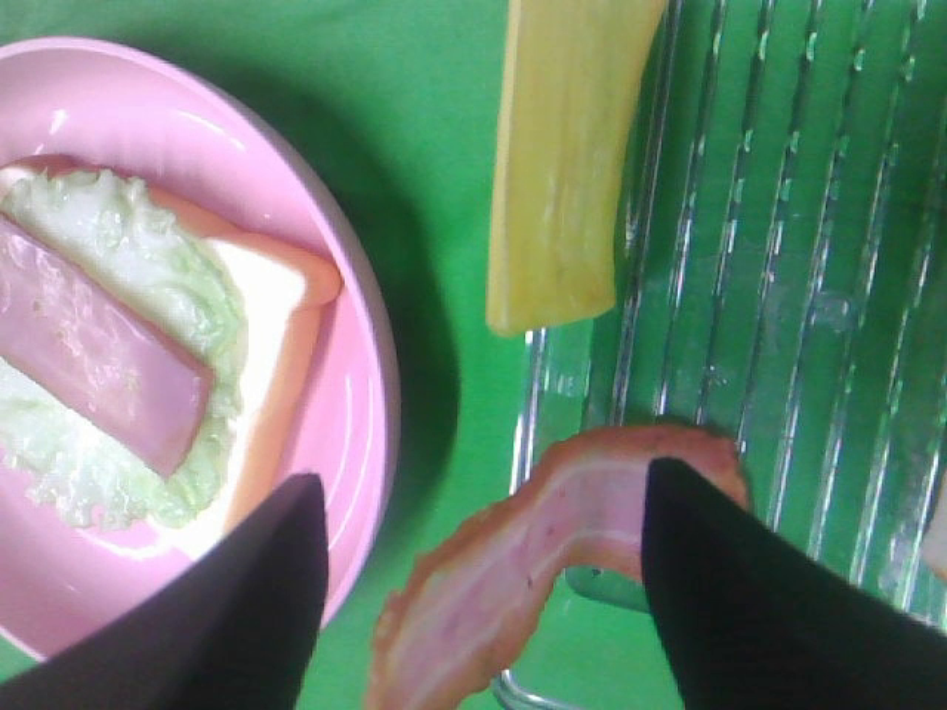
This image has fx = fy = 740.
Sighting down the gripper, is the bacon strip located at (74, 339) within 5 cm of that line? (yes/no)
No

